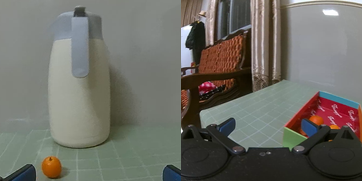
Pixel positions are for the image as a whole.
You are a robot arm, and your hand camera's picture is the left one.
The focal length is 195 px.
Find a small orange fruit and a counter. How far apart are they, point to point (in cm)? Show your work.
Small orange fruit: pixel (51, 166), depth ≈ 26.4 cm
Counter: pixel (152, 148), depth ≈ 37.5 cm
Difference across the image ≈ 17.4 cm
Depth difference = 37.5 - 26.4 = 11.1 cm
Distance = √(difference across the image² + depth difference²) = √(17.4² + 11.1²) = 20.6 cm
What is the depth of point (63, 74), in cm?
33.5
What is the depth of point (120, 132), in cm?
46.1
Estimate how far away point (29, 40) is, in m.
0.452
